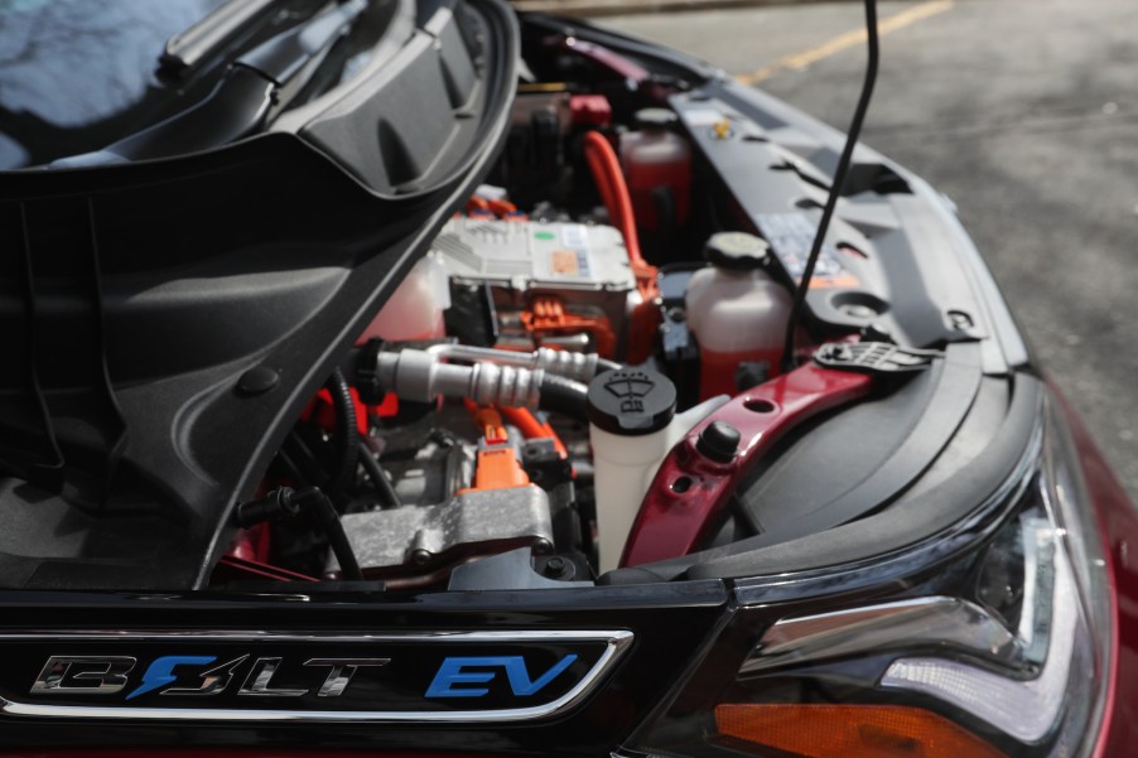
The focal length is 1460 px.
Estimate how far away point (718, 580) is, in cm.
100.6
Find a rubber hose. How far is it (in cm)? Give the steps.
Pixel: (342, 433)
Edges: (338, 368), (343, 489)
Size in the image = √((343 - 338)² + (489 - 368)²) = 121 px
Actual size ≈ 10.3 cm
Depth = focal length × actual size / size in the image = 1460 × 10.3 / 121 = 124.3 cm
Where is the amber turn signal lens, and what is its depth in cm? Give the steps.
Pixel: (852, 732)
Edges: (715, 719), (1003, 754)
Size in the image = √((1003 - 715)² + (754 - 719)²) = 290 px
Actual size ≈ 20.4 cm
Depth = focal length × actual size / size in the image = 1460 × 20.4 / 290 = 102.7 cm
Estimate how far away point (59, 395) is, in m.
1.14
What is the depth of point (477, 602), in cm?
98.2
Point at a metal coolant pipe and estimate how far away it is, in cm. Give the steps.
Pixel: (525, 360)
Edges: (427, 349), (599, 366)
Size in the image = √((599 - 427)² + (366 - 349)²) = 173 px
Actual size ≈ 16.1 cm
Depth = focal length × actual size / size in the image = 1460 × 16.1 / 173 = 135.9 cm
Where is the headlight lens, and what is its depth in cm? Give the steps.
Pixel: (932, 650)
Edges: (630, 752), (1107, 582)
Size in the image = √((1107 - 630)² + (752 - 582)²) = 506 px
Actual size ≈ 37.0 cm
Depth = focal length × actual size / size in the image = 1460 × 37.0 / 506 = 106.8 cm
